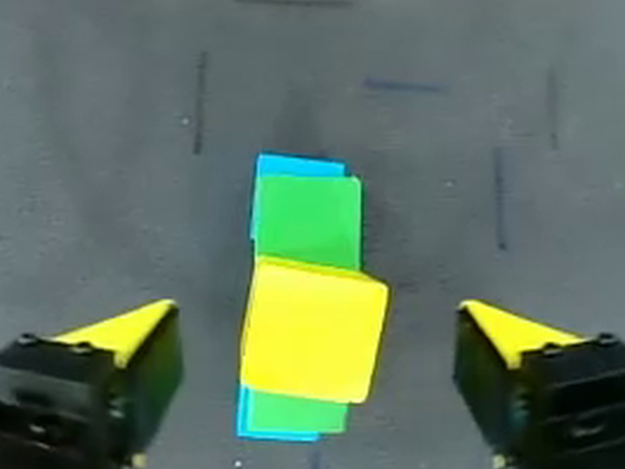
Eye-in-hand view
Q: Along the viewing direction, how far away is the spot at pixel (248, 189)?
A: ~7.8 inches
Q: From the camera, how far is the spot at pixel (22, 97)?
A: ~7.3 inches
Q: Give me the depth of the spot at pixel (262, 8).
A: ~7.7 inches
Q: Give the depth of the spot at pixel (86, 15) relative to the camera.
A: ~7.3 inches
